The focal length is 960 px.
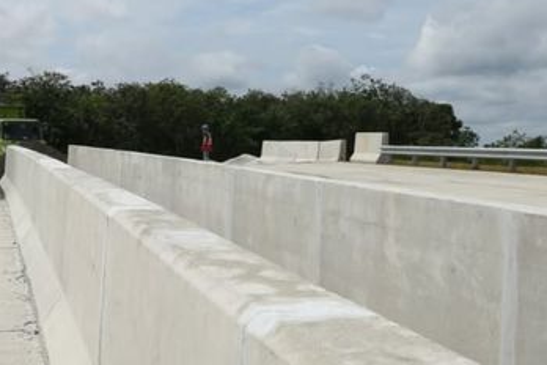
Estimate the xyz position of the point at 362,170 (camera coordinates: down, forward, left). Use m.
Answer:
(-0.37, 29.88, -2.70)

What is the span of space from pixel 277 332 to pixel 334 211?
610 centimetres

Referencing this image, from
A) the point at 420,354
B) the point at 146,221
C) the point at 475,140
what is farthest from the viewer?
the point at 475,140

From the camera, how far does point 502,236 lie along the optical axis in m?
5.95

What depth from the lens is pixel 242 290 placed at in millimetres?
3247

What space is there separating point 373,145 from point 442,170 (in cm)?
780

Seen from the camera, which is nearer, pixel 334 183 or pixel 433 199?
pixel 433 199

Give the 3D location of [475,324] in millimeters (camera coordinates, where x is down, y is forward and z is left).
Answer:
(885, 6158, -1251)

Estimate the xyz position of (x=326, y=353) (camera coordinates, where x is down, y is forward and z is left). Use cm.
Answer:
(43, 247, -13)

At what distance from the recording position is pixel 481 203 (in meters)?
6.24

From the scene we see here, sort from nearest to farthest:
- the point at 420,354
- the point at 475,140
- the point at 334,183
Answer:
the point at 420,354
the point at 334,183
the point at 475,140

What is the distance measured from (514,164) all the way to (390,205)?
22.1 m

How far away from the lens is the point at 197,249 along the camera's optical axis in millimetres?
4204

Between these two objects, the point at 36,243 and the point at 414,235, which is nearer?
the point at 414,235

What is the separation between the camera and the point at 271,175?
10.8 meters

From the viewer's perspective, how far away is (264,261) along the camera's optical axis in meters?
3.96

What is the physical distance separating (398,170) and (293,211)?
20499mm

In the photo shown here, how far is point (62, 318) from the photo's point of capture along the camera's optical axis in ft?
23.8

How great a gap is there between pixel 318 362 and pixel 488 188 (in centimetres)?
1920

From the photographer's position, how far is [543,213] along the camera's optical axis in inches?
222

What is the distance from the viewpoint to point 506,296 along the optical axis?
5.83 meters

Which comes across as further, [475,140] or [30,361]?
[475,140]

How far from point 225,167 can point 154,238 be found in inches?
324
